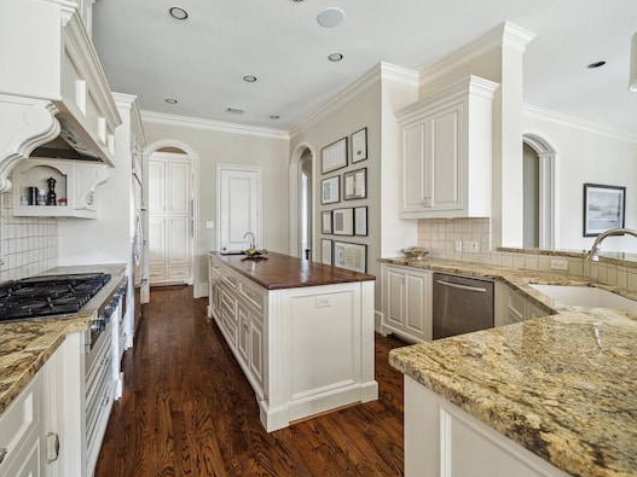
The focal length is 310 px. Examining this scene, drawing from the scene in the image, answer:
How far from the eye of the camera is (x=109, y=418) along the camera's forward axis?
1.83 metres

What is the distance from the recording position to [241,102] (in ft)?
13.6

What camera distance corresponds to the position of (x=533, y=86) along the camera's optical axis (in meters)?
3.97

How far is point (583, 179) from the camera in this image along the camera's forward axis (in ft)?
16.9

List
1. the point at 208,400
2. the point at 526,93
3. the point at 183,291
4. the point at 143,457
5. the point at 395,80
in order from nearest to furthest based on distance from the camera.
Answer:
the point at 143,457, the point at 208,400, the point at 395,80, the point at 526,93, the point at 183,291

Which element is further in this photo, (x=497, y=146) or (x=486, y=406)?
(x=497, y=146)

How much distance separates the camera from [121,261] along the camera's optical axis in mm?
2547

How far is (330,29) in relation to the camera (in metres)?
2.68

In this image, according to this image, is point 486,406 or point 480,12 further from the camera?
point 480,12

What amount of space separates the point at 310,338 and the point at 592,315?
1328 mm

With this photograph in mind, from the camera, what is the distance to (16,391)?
2.18 feet

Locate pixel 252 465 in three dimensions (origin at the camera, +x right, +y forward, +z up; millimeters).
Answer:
(-344, 1544, -1152)

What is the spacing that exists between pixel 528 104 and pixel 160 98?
5161 millimetres

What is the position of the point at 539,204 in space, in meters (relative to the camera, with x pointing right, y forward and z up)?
(3.26, 4.78, 0.51)

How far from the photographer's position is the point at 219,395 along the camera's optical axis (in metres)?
2.15

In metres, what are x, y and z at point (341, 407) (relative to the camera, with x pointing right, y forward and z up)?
(0.14, 2.04, -1.11)

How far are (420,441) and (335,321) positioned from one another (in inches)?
50.4

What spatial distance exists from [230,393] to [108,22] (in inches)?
124

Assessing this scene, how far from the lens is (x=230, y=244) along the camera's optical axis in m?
5.15

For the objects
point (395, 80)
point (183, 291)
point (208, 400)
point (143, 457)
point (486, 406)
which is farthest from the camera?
point (183, 291)

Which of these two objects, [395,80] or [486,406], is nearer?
[486,406]

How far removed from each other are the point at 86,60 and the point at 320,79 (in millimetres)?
2727

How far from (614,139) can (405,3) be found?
5.49 meters
